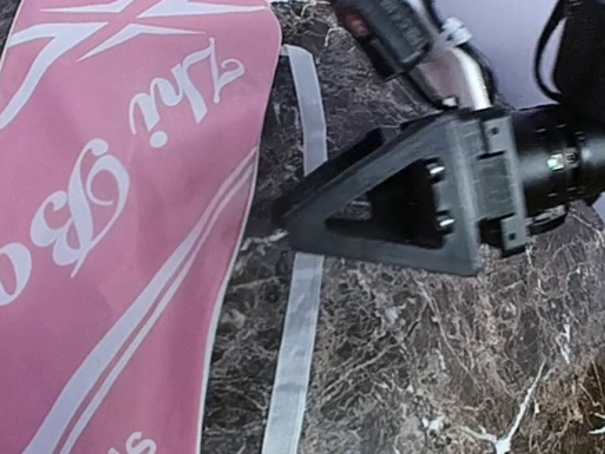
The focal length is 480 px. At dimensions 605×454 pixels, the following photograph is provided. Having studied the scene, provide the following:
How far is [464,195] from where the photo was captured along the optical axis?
0.586 ft

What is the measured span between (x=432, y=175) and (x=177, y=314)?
0.454 feet

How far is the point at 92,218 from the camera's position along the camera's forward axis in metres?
0.232

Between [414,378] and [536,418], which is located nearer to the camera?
[414,378]

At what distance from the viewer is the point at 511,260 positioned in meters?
0.413

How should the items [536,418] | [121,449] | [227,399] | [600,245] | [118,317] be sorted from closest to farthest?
[121,449] → [118,317] → [227,399] → [536,418] → [600,245]

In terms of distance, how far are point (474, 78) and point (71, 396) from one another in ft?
0.759

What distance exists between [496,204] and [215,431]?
17.3 cm

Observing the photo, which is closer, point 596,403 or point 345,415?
point 345,415

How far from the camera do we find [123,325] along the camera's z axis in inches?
8.29

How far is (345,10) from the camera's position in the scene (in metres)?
0.217

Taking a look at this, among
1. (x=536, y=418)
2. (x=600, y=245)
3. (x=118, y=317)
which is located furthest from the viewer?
(x=600, y=245)

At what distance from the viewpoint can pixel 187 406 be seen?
20.6cm

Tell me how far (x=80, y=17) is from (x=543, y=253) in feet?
1.541

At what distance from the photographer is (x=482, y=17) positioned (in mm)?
654

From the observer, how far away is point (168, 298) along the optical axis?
231mm

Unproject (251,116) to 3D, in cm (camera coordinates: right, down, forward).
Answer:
(-3.4, -7.5, 31.6)

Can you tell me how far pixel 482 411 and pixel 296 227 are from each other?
223 mm

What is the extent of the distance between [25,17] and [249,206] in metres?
0.219

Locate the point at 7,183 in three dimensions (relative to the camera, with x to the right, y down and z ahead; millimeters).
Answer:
(-162, -25, 226)

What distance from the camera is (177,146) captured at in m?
0.279

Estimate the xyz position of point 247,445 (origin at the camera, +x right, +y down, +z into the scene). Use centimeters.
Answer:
(-2.7, 11.3, 22.8)

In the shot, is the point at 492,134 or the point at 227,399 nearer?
the point at 492,134
